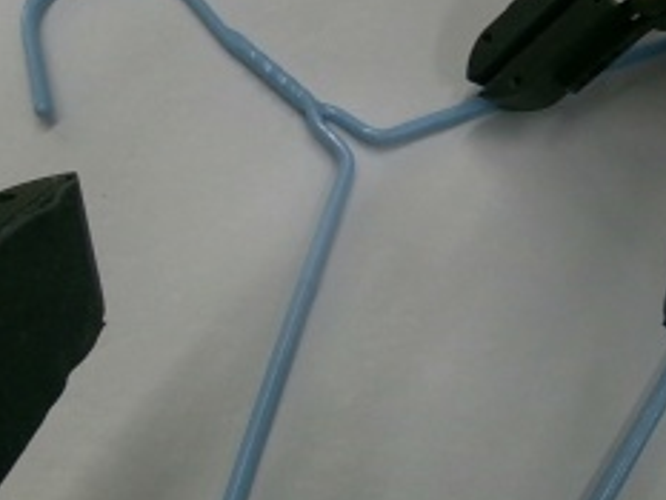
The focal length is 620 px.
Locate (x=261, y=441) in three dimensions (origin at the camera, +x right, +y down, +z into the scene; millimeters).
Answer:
(-15, 42, 134)

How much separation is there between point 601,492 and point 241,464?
8.3 cm

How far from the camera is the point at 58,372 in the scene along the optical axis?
8.1 centimetres

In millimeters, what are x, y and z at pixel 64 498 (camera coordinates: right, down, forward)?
(-54, 50, 124)

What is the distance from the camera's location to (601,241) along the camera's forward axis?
0.17 meters

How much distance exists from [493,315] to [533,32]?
7.7 cm

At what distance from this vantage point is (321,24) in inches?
7.35

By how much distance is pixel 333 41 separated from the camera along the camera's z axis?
185mm

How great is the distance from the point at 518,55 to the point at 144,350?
123mm

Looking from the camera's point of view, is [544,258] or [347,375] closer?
[347,375]

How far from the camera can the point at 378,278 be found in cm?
15.5

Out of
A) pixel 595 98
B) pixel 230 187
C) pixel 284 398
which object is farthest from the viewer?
pixel 595 98

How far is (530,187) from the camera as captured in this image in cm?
17.4

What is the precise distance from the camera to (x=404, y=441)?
13.9 cm

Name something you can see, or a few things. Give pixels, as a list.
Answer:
- hanger (307,292)

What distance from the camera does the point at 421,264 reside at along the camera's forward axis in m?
0.16

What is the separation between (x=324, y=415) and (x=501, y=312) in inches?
2.08

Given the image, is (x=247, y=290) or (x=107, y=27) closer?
(x=247, y=290)
